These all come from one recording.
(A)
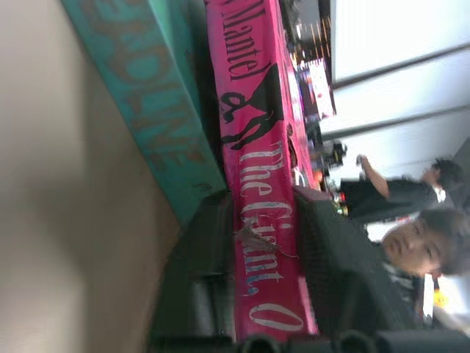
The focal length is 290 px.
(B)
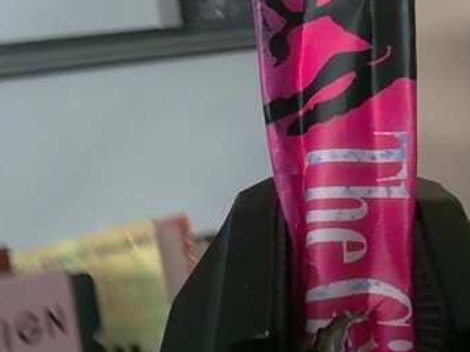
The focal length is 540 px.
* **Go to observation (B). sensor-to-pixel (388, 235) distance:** 2.7 in.
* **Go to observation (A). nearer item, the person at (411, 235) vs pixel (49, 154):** Pixel (49, 154).
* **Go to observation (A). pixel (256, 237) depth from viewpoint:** 3.7 in.
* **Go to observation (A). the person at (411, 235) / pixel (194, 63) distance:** 39.9 in.
